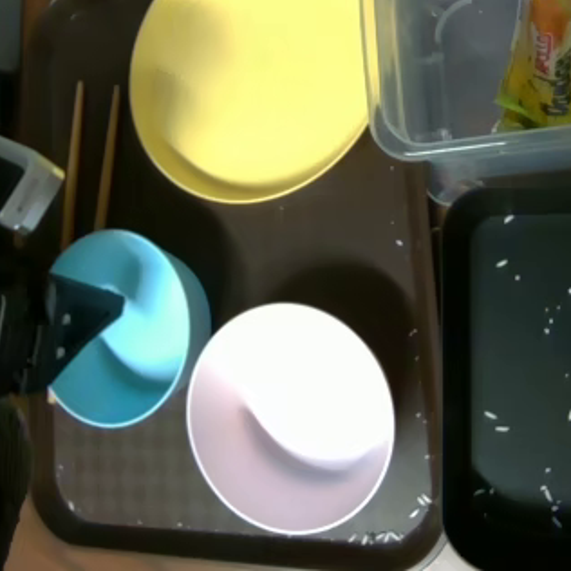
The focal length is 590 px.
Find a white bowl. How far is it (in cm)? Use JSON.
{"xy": [290, 398], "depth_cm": 35.4}
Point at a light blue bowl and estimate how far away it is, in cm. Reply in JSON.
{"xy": [129, 371], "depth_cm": 40.0}
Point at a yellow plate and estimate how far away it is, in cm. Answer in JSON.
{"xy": [250, 116], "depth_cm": 38.6}
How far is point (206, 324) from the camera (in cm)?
36.8
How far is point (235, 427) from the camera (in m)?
0.349
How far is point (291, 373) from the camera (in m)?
0.354
